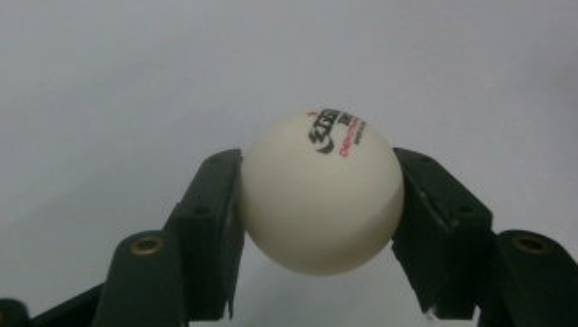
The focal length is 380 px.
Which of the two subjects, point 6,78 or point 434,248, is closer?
point 434,248

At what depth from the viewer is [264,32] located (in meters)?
0.239

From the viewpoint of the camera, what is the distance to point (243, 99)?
209 millimetres

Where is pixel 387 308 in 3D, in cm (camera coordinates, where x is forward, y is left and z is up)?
(17.2, -4.4, -6.5)

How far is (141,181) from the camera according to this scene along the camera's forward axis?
17.1 centimetres

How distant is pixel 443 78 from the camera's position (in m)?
0.261

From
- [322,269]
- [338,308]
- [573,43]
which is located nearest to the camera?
[322,269]

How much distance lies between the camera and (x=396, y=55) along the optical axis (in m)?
0.261

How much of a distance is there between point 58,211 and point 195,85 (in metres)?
0.092

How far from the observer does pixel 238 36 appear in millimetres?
232

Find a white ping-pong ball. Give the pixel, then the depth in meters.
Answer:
[320,190], 0.068 meters

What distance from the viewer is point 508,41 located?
30.5 cm

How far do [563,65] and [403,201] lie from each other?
1.032 ft

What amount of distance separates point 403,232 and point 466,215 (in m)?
0.019

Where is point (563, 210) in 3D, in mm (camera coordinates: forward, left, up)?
(230, -163, -28)

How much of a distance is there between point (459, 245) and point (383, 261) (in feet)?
0.410

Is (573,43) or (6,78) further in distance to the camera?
(573,43)

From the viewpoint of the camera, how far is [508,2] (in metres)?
0.337
